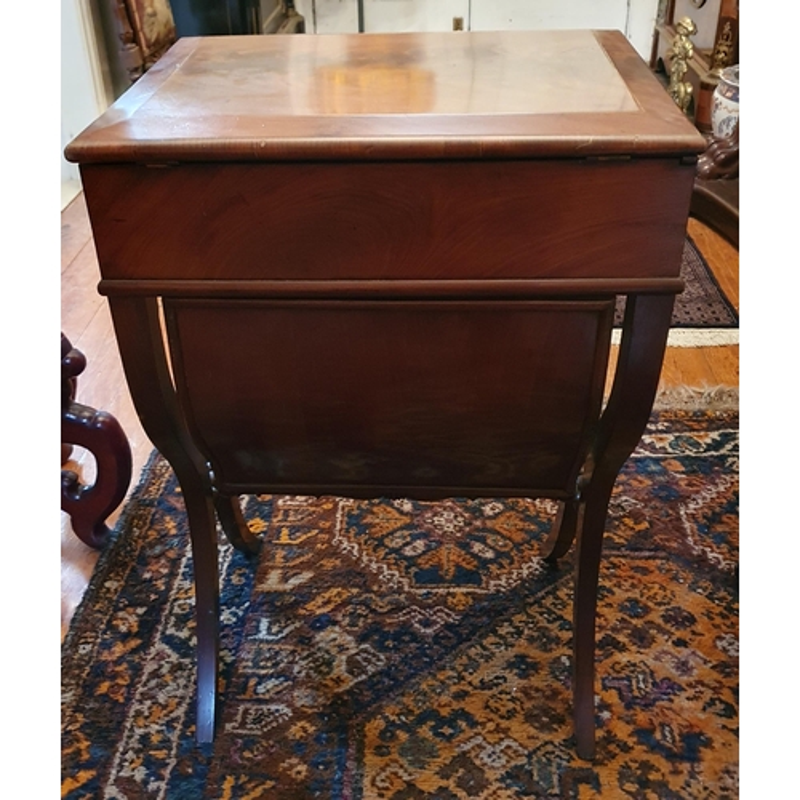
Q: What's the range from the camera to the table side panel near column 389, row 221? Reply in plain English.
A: That's 1.14 meters.
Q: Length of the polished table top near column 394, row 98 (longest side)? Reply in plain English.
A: Estimated 0.55 meters.
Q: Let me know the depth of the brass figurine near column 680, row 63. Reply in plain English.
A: Approximately 2.84 meters.
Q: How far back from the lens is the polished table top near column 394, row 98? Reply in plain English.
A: Estimated at 1.20 meters.
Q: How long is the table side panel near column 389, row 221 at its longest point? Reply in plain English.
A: Somewhere around 0.52 meters.
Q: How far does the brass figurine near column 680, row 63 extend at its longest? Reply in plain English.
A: I'd say 0.20 meters.
